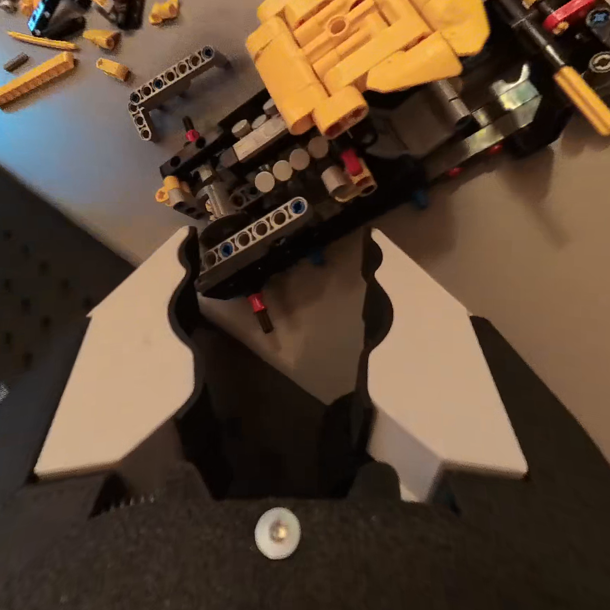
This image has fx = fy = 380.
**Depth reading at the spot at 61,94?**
24.8 centimeters

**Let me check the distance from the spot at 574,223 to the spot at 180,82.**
19.2 centimeters

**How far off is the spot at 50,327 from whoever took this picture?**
20.4 centimeters

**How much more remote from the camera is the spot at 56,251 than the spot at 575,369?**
6.8 centimeters

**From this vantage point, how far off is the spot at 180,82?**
18.9 centimeters

